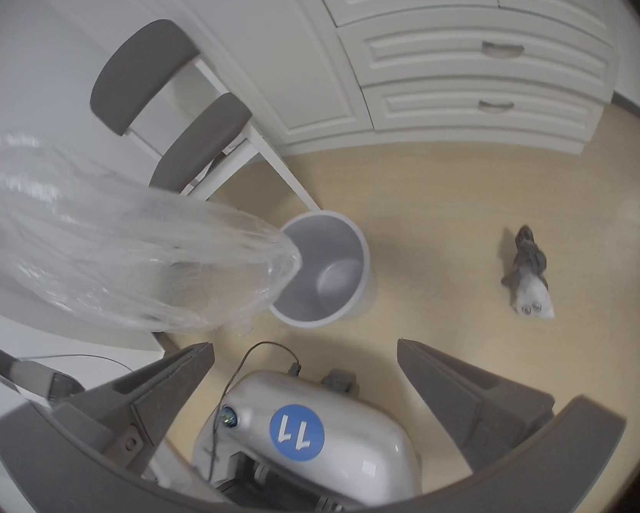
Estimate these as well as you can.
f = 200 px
Checking: how far is point (328, 403) from my camera right now?
(A) 277 millimeters
(B) 397 millimeters
(C) 134 millimeters
(D) 193 millimeters
Answer: (A) 277 millimeters
Tell me the distance between the camera and point (305, 227).
(A) 440 millimeters
(B) 872 millimeters
Answer: (A) 440 millimeters
Can you tell how far point (403, 240) is from the camera?
(A) 4759 millimeters
(B) 1129 millimeters
(C) 550 millimeters
(D) 2318 millimeters
Answer: (C) 550 millimeters
Estimate depth: point (435, 149).
(A) 198 millimeters
(B) 591 millimeters
(C) 342 millimeters
Answer: (B) 591 millimeters
Point (258, 332) or point (390, 309), farther from camera?
(A) point (390, 309)
(B) point (258, 332)
Answer: (B) point (258, 332)
what depth is point (291, 340) at
(A) 591 millimeters
(B) 360 millimeters
Answer: (A) 591 millimeters
How far would I have to move to get from point (328, 403) to point (403, 240) in a straight line?
(A) 447 millimeters
(B) 43 millimeters
(C) 205 millimeters
(D) 94 millimeters
Answer: (A) 447 millimeters
How far are point (305, 227) and point (291, 340) from each other?
(A) 1260 millimeters
(B) 673 millimeters
(C) 360 millimeters
Answer: (C) 360 millimeters
